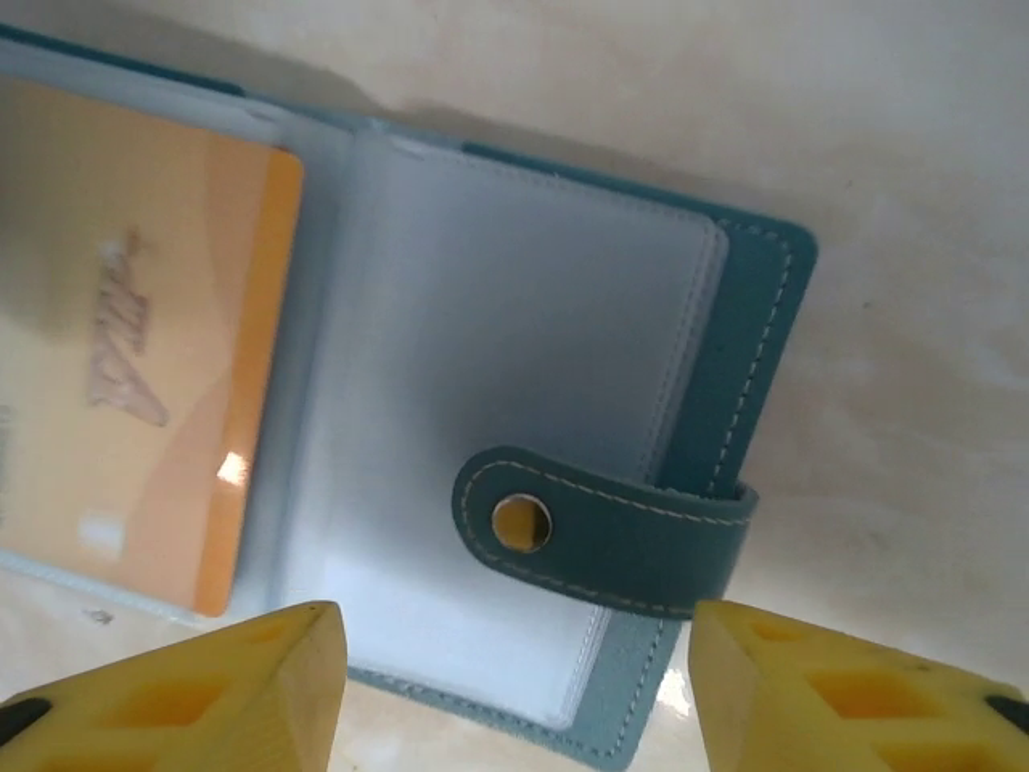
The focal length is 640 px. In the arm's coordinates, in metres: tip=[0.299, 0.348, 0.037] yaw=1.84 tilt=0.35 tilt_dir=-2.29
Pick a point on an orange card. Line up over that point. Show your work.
Orange card: at (129, 324)
Going straight down, the gripper lands at: (532, 593)
Error right in the image ≈ -0.070 m
Error up in the image ≈ 0.044 m
Image right, in the arm's axes = (cos(yaw), sin(yaw)) = (cos(1.84), sin(1.84)) = (-0.266, 0.964)
Image up, in the arm's axes = (-sin(yaw), cos(yaw)) = (-0.964, -0.266)
Move = error right * image right + error up * image up = -0.070 * (-0.266, 0.964) + 0.044 * (-0.964, -0.266) = (-0.024, -0.079) m
Target = tip + move = (0.299, 0.348) + (-0.024, -0.079) = (0.275, 0.269) m
Distance to move = sqrt((-0.024)^2 + (-0.079)^2) = 0.083 m
Lined up already (within 0.02 m)? 0.083 >= 0.02, so no
